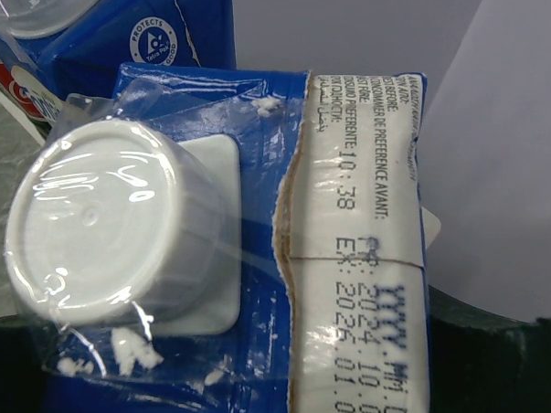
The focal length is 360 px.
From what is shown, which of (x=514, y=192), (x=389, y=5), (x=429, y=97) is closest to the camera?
(x=514, y=192)

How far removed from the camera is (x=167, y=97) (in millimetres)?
80

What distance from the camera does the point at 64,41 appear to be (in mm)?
98

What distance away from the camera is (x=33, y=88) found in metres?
0.125

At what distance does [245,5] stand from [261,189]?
54.3cm

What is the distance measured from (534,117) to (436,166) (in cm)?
23.8

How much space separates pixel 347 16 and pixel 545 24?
270mm

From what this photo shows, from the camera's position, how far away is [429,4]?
1.545 feet

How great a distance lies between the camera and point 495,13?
408 mm

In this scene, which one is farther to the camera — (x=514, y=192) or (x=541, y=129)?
(x=514, y=192)

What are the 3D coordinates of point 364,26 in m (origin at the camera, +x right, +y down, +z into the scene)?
(0.131, -0.267, 0.519)

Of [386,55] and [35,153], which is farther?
[35,153]

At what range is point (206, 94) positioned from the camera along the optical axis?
0.079 meters

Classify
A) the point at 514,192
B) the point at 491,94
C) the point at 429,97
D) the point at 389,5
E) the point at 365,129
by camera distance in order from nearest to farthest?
1. the point at 365,129
2. the point at 514,192
3. the point at 491,94
4. the point at 389,5
5. the point at 429,97

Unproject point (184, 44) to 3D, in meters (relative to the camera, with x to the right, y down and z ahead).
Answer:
(-0.029, -0.052, 0.114)

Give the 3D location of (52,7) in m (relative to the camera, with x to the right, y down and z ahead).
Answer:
(-0.062, -0.055, 0.100)

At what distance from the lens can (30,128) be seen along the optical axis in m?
0.373

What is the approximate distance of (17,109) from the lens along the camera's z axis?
38.6 centimetres

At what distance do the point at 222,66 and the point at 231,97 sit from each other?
0.199ft

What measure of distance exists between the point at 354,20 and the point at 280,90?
0.519 meters

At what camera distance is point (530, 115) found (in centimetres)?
31.1

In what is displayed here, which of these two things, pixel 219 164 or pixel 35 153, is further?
pixel 35 153

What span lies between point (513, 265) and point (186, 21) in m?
0.323
